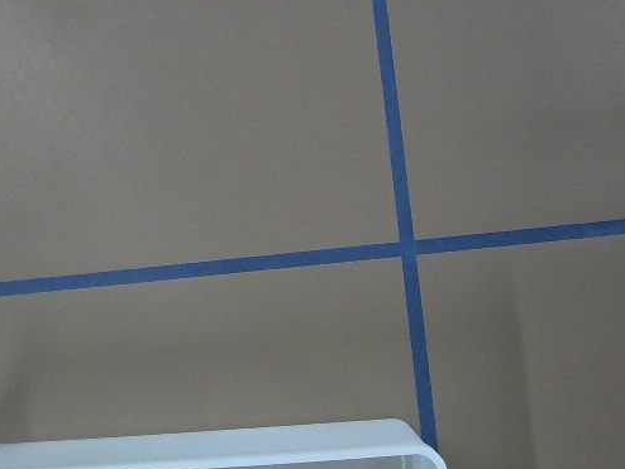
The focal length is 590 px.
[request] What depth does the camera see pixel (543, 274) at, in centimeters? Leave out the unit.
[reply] 38.6
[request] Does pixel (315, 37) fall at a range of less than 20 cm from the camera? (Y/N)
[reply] N
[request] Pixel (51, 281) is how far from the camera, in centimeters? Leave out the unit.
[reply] 41.5
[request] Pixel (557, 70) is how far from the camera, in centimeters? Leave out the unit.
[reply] 39.6
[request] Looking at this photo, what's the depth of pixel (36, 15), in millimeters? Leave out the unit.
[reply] 431
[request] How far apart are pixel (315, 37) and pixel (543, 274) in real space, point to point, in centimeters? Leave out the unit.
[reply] 22.5
